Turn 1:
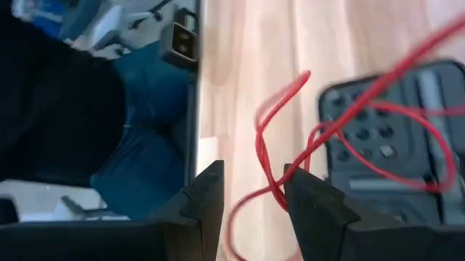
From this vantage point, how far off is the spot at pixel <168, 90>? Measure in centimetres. 64.9
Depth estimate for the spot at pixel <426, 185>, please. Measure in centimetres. 14.3
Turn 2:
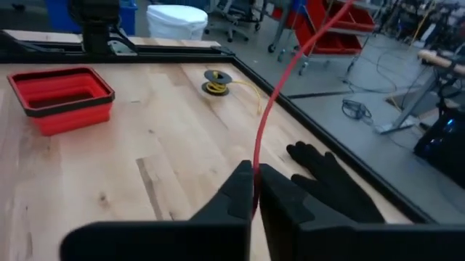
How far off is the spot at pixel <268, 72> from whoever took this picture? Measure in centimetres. 281.4
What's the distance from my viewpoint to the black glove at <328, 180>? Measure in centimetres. 37.9
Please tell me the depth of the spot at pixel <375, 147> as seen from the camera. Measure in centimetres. 200.9
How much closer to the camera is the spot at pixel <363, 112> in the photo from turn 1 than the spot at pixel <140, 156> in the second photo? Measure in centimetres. 17.5
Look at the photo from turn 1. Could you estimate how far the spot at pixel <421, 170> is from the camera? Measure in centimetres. 14.5
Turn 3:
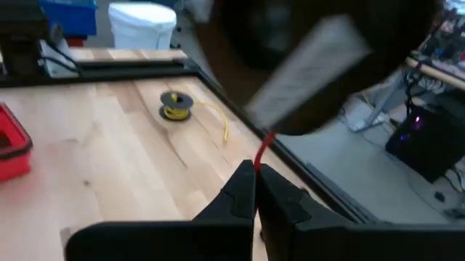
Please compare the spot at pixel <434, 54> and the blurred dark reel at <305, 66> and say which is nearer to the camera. blurred dark reel at <305, 66>
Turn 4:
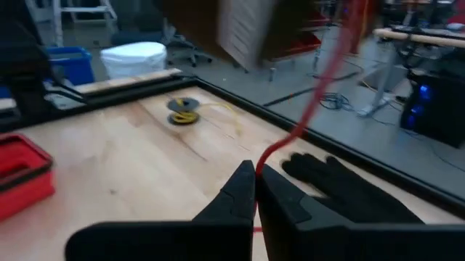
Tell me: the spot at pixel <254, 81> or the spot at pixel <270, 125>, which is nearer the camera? spot at pixel <270, 125>
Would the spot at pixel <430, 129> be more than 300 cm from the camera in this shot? No
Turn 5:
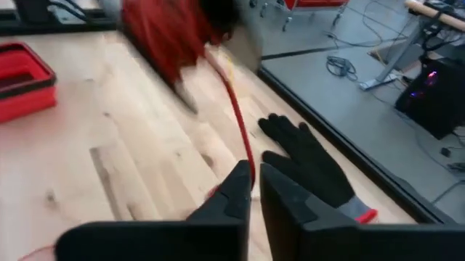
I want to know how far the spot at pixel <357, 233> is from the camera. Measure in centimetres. 3.8
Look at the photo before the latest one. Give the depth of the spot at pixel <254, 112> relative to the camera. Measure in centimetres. 52.8
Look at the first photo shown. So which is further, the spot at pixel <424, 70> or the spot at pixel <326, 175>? spot at pixel <326, 175>
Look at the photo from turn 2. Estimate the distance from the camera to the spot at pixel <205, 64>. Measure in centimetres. 67.2
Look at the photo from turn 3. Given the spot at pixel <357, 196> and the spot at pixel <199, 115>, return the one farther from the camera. spot at pixel <357, 196>
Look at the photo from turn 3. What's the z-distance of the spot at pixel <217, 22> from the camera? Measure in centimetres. 6.8
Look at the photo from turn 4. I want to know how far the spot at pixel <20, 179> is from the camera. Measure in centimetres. 26.3
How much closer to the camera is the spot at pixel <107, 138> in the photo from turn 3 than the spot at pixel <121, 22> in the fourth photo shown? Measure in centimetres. 224.3
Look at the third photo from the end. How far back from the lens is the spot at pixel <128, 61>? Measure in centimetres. 58.5
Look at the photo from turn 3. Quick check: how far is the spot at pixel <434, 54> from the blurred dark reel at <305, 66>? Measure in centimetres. 268.4
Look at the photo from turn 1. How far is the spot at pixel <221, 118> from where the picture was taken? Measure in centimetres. 28.7
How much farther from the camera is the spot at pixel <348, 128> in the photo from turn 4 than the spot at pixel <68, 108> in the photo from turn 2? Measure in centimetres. 170.1
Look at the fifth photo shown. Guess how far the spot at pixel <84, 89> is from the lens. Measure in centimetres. 38.7
